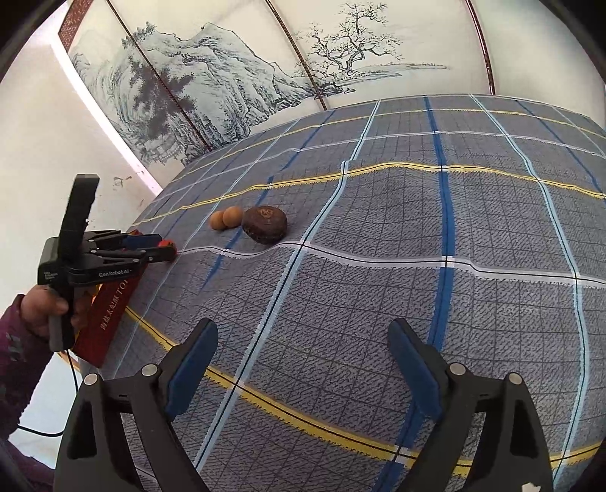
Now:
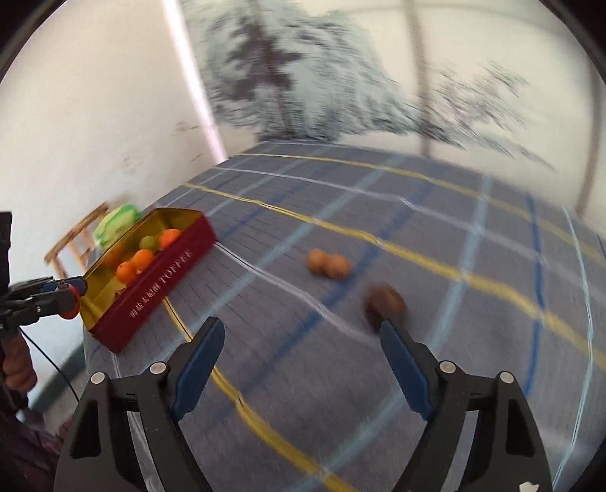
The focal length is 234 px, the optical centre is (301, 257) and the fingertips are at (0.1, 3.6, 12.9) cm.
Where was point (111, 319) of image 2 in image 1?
[87, 335]
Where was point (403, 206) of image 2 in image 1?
[292, 153]
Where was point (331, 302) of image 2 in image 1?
[232, 243]
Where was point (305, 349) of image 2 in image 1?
[212, 283]
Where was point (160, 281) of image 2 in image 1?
[117, 293]
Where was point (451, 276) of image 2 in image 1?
[332, 179]
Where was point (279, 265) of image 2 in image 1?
[195, 239]
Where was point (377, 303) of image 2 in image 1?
[251, 219]
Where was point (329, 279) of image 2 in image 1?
[231, 229]
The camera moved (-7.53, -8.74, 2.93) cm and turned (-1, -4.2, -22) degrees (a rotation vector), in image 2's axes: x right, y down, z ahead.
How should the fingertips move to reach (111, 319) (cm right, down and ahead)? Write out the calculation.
Match in image 1: (87, 335)
Lens distortion: too large to triangulate
Depth ≈ 19.8 cm
Right of the camera ≈ -22.2 cm
Down from the camera ≈ 7.1 cm
From the fingertips = (right, down, depth) − fingertips = (-22.2, 7.1, 19.8) − (0.1, 3.6, 12.9) = (-22.3, 3.5, 6.9) cm
If I closed now, would that point be between the fingertips? no
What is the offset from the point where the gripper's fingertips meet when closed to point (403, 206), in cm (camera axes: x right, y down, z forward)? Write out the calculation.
Match in image 1: (292, 153)
Lens distortion: too large to triangulate
Depth ≈ 31.9 cm
Right of the camera ≈ 15.2 cm
Down from the camera ≈ -7.7 cm
From the fingertips = (right, down, depth) − fingertips = (15.2, -7.7, 31.9) − (0.1, 3.6, 12.9) = (15.1, -11.3, 19.0) cm
If I closed now, would that point be between the fingertips? no
